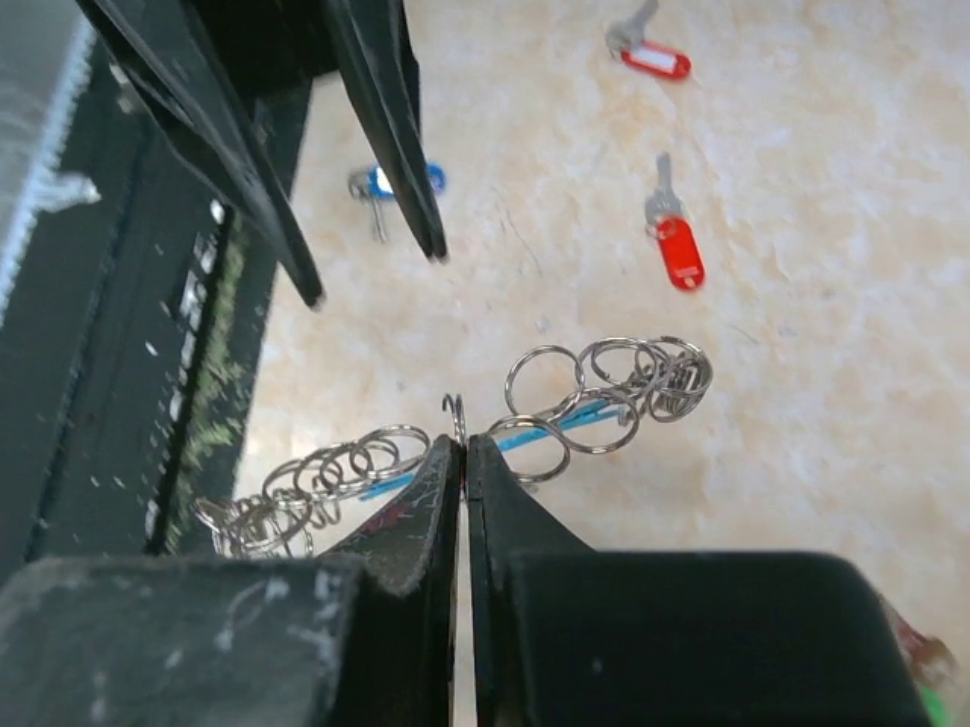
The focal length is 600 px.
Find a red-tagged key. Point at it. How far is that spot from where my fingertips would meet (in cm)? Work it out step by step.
Where the fingertips would meet: at (469, 449), depth ~ 14.9 cm
Red-tagged key: at (675, 238), depth ~ 36.3 cm
Ahead = object depth - fingertip depth = 36.3 - 14.9 = 21.4 cm
Right of the fingertips ~ 12.0 cm
Down from the fingertips ~ -10.0 cm
Distance = sqrt(ahead**2 + right**2 + down**2) = sqrt(21.4**2 + 12.0**2 + (-10.0)**2) = 26.5 cm
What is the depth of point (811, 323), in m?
0.352
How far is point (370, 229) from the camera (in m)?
0.369
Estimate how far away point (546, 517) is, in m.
0.093
